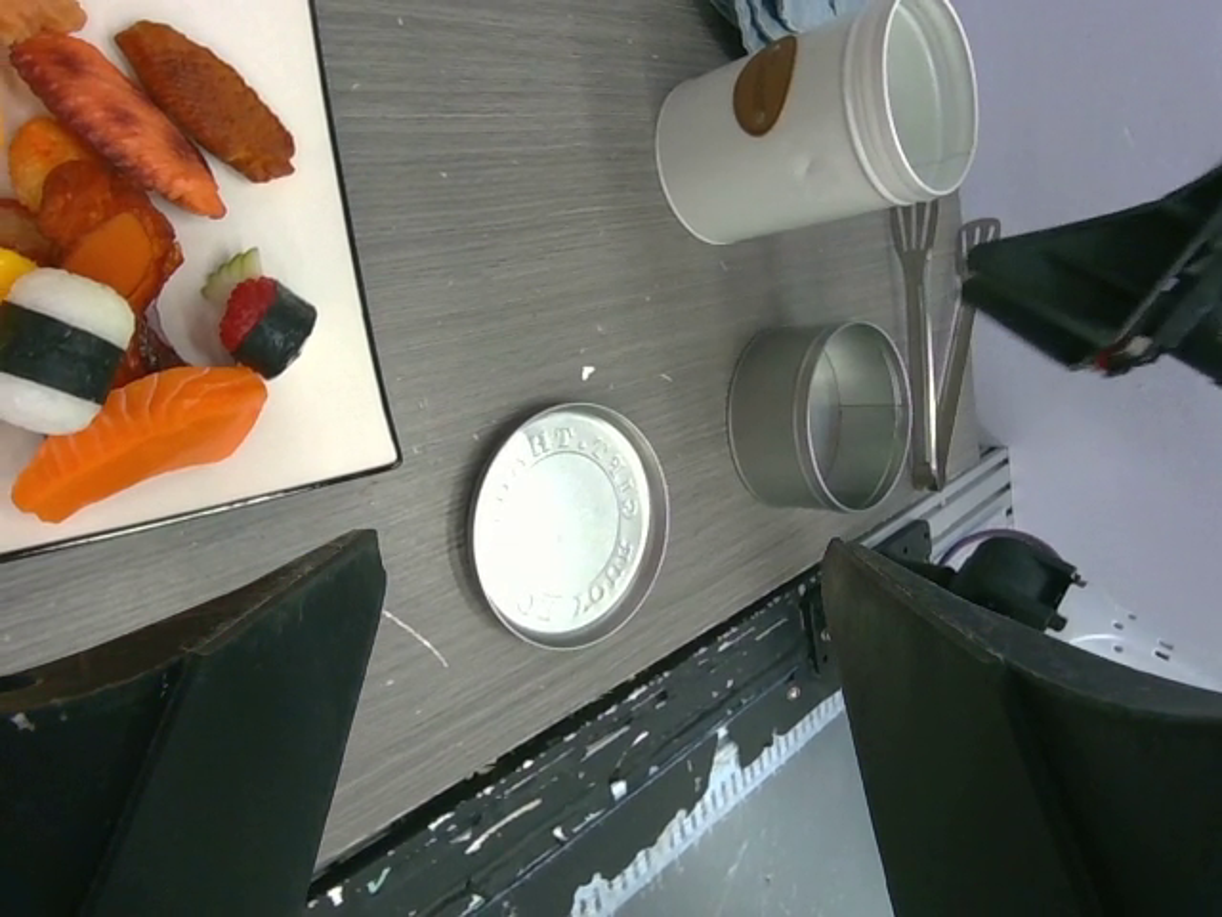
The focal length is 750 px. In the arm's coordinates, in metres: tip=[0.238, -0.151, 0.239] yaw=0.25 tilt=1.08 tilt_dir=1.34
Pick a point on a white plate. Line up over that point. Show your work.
White plate: at (325, 428)
Where the gripper would land: (268, 502)
Gap right in the image ≈ 0.021 m
Gap up in the image ≈ 0.031 m
Image right, in the arm's axes = (cos(yaw), sin(yaw)) = (cos(0.25), sin(0.25)) = (0.969, 0.247)
Image up, in the arm's axes = (-sin(yaw), cos(yaw)) = (-0.247, 0.969)
Move = gap right · image right + gap up · image up = 0.021 · (0.969, 0.247) + 0.031 · (-0.247, 0.969) = (0.013, 0.035) m
Target = tip + move = (0.238, -0.151) + (0.013, 0.035) = (0.251, -0.116) m
Distance to move = √(0.013² + 0.035²) = 0.037 m
Lined up to begin with (within 0.02 m)? 0.037 ≥ 0.02, so no
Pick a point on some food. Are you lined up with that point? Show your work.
Food: at (205, 96)
Where the gripper would land: (268, 502)
Gap right in the image ≈ -0.031 m
Gap up in the image ≈ 0.152 m
Image right, in the arm's axes = (cos(yaw), sin(yaw)) = (cos(0.25), sin(0.25)) = (0.969, 0.247)
Image up, in the arm's axes = (-sin(yaw), cos(yaw)) = (-0.247, 0.969)
Move = gap right · image right + gap up · image up = -0.031 · (0.969, 0.247) + 0.152 · (-0.247, 0.969) = (-0.068, 0.140) m
Target = tip + move = (0.238, -0.151) + (-0.068, 0.140) = (0.170, -0.011) m
Distance to move = √((-0.068)² + 0.140²) = 0.156 m
Lined up (within 0.02 m)? 0.156 ≥ 0.02, so no
